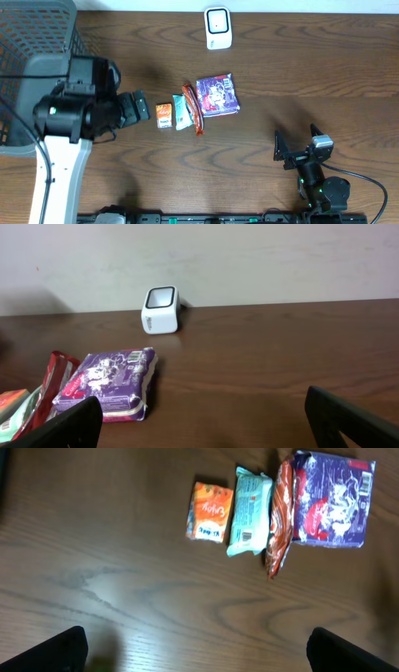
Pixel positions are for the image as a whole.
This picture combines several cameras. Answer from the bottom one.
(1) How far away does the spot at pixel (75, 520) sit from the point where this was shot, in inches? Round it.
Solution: Somewhere near 12 inches.
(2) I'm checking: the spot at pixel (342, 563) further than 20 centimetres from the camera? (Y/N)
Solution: Y
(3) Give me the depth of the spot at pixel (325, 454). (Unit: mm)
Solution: 320 millimetres, roughly.
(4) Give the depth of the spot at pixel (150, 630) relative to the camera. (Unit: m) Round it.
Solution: Approximately 0.35 metres.
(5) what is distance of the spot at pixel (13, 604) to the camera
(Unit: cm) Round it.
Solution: Estimated at 30 centimetres.
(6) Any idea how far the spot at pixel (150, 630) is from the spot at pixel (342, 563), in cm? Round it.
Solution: Best guess: 35 centimetres.
